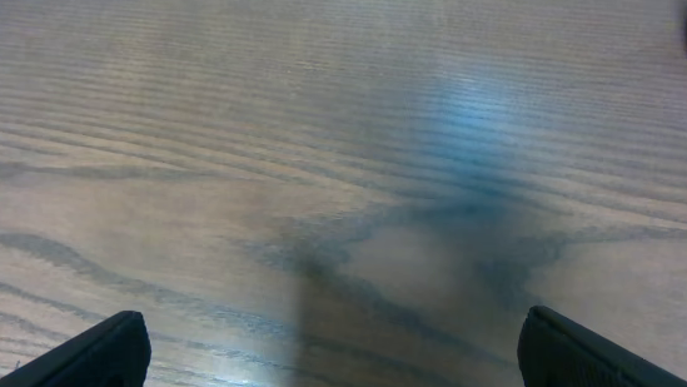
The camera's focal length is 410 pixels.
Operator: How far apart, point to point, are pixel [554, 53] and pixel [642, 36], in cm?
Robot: About 5.2 cm.
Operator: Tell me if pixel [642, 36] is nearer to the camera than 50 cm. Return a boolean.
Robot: true
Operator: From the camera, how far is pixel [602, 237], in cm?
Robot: Maybe 20.0 cm.
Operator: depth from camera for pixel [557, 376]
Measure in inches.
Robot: Close to 2.9 in.
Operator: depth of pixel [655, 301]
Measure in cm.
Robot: The depth is 18.8 cm.
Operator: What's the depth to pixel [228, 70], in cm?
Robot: Pixel [228, 70] sits about 24.8 cm away.
